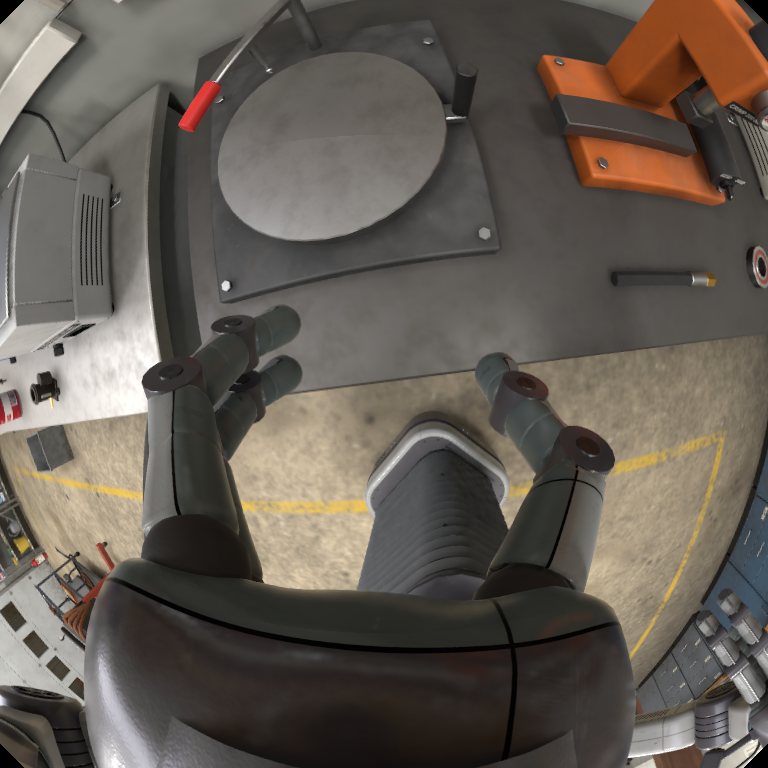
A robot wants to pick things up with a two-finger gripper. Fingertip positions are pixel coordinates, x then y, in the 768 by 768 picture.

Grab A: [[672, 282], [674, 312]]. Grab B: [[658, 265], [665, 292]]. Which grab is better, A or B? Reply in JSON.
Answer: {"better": "B", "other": "finger_hits_object"}

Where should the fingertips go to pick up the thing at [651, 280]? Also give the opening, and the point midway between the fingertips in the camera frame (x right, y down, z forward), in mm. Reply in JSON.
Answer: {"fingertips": [[664, 264], [668, 293]], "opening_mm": 41, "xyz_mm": [406, -151, 309]}

